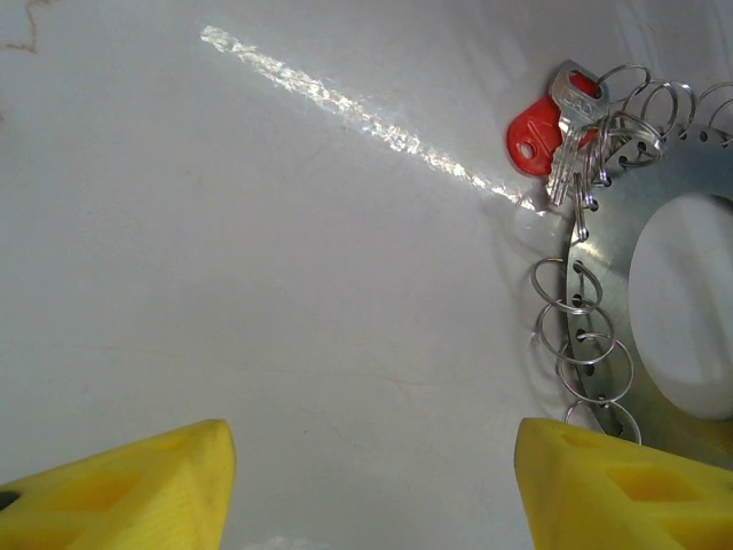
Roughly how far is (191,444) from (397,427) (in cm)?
6.2

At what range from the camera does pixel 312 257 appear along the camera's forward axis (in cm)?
12.3

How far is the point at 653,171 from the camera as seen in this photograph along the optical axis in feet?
0.538

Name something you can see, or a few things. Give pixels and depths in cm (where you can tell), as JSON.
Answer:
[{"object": "red key", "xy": [533, 134], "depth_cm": 14.8}, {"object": "keyring", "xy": [624, 228]}]

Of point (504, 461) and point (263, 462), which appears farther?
point (504, 461)

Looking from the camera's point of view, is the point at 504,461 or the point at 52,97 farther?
the point at 504,461

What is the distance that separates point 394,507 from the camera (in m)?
0.124

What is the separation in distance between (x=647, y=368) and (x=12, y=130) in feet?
0.653

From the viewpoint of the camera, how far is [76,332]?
10.4cm

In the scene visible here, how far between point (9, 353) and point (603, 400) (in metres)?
0.166

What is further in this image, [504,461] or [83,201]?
[504,461]

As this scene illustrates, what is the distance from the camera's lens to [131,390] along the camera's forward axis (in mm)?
107

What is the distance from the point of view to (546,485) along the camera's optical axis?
0.079 metres

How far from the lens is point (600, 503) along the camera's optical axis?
61mm

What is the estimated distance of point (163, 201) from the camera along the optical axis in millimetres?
112

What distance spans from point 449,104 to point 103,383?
0.402 feet

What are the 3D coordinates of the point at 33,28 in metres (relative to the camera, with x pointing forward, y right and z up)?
(0.106, -0.079, 0.059)

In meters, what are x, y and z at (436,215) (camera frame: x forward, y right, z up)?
(0.135, 0.021, 0.017)
